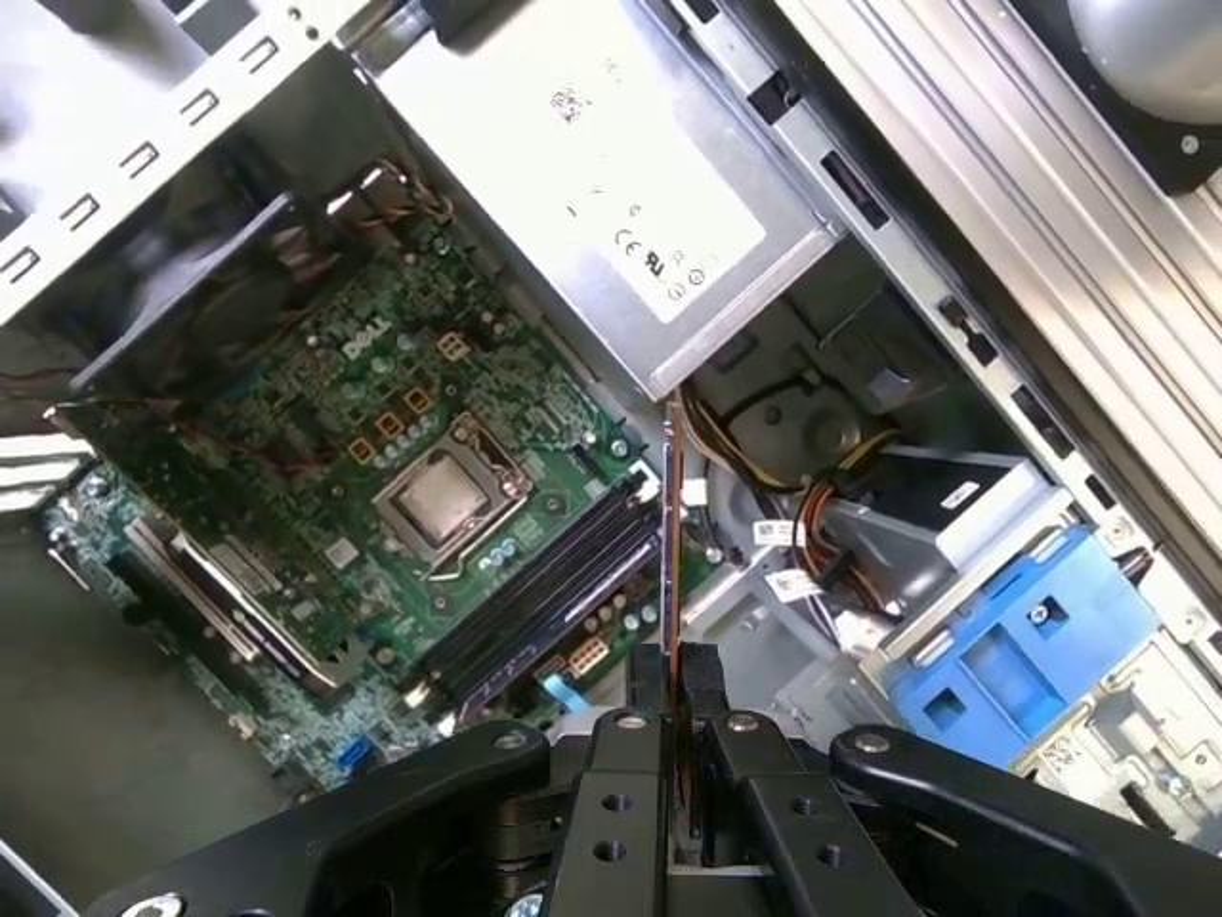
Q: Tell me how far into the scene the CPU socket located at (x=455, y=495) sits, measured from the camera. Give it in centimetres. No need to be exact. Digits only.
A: 37
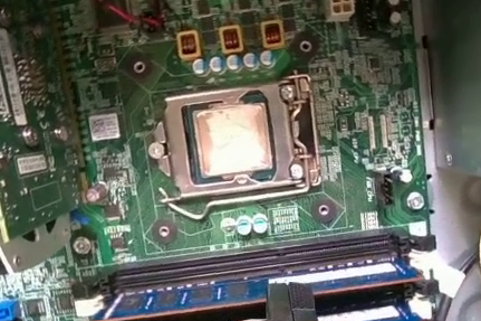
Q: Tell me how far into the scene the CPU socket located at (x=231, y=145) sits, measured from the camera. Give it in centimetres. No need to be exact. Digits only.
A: 20
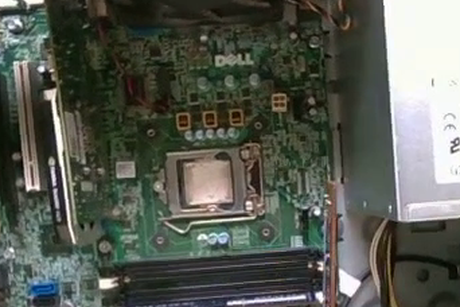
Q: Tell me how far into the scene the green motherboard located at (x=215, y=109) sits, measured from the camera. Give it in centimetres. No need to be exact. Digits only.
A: 37
